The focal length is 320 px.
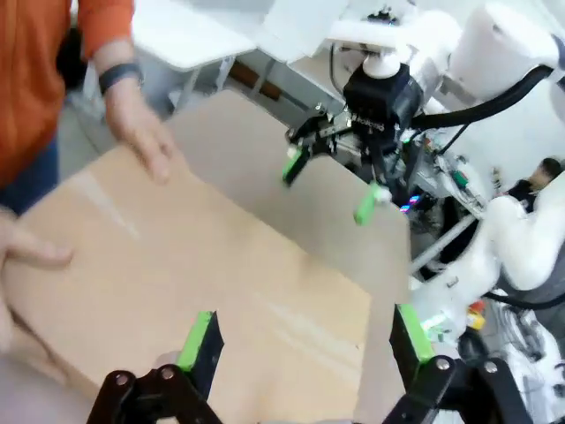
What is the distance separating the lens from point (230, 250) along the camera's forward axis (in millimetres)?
323

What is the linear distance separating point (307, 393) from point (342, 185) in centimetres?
55.0

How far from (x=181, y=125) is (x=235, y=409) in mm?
514

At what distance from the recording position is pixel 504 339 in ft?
2.555

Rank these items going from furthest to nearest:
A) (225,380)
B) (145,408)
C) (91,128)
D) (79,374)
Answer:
(91,128)
(225,380)
(79,374)
(145,408)

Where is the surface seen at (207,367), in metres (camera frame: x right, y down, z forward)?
(-0.030, 0.059, 0.114)

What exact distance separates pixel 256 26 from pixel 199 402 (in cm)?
206.2

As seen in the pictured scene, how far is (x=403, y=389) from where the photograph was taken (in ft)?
1.415

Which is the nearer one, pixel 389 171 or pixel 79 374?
pixel 79 374

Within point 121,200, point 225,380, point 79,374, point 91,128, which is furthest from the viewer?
point 91,128

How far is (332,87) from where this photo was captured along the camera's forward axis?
1.561m

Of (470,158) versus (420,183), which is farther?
(470,158)

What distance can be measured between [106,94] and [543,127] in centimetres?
339.3

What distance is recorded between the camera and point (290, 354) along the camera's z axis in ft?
0.920

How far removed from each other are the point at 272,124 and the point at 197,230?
0.516 m

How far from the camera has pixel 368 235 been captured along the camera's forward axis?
0.662 metres

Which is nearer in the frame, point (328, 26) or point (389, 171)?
point (389, 171)

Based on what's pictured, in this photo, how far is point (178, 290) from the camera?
0.264m

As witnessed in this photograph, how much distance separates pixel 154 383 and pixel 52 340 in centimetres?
15.1

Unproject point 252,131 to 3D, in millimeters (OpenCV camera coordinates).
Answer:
(-66, -192, 700)

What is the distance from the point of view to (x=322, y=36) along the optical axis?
5.241ft

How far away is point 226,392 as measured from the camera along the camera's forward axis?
8.89 inches

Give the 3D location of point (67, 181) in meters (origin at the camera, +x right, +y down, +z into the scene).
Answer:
(-0.212, -0.035, 0.265)
